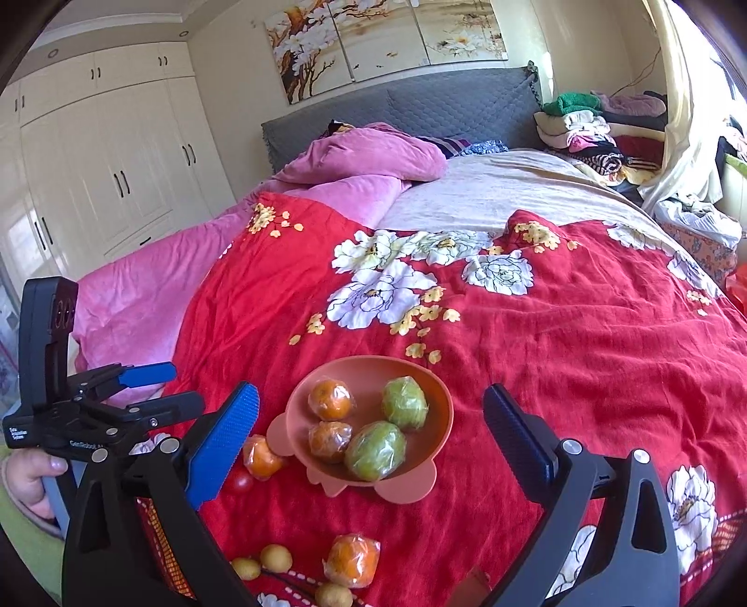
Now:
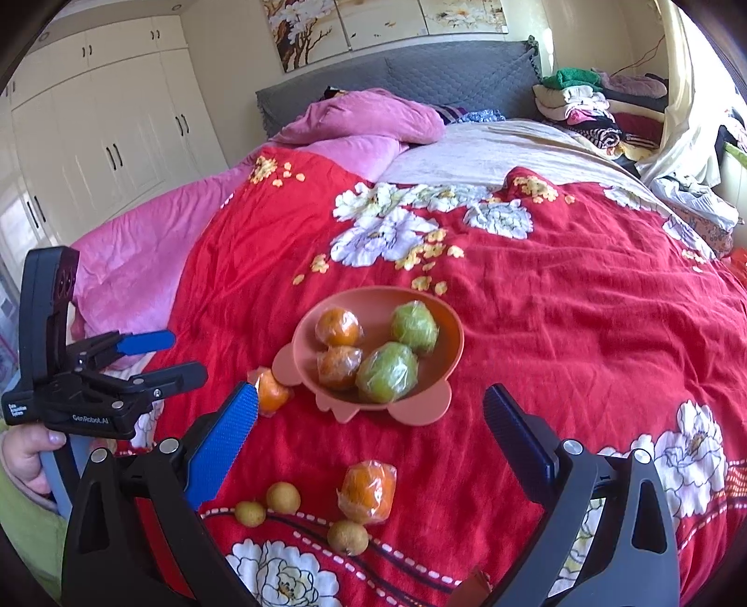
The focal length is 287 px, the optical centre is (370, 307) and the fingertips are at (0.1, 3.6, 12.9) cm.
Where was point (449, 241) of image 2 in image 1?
[446, 302]
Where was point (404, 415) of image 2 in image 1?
[389, 494]
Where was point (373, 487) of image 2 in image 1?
[355, 560]
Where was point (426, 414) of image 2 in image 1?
[410, 494]
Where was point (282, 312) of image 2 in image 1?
[277, 376]
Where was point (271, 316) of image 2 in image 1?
[266, 379]
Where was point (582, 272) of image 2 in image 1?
[581, 335]
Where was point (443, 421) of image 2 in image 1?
[427, 501]
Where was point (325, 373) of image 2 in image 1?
[316, 448]
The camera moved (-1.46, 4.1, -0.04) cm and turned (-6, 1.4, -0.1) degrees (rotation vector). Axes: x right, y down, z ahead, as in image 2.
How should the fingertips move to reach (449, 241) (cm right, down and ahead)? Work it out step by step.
Same point in image 1: (446, 302)
Lens distortion: too large to triangulate
Depth by eye ≈ 33.7 cm
Right of the camera ≈ 9.8 cm
Down from the camera ≈ -8.1 cm
Offset = (right, down, depth) - fingertips = (9.8, -8.1, 33.7) - (0.1, 3.6, 12.9) = (9.7, -11.7, 20.8) cm
Between the fingers? no
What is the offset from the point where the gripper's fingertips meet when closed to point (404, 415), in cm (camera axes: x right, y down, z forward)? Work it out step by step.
Same point in image 1: (389, 494)
Lens distortion: too large to triangulate
Depth by eye ≈ 19.1 cm
Right of the camera ≈ 2.4 cm
Down from the camera ≈ 7.6 cm
Offset = (right, down, depth) - fingertips = (2.4, 7.6, 19.1) - (0.1, 3.6, 12.9) = (2.3, 4.0, 6.2) cm
Between the fingers? no
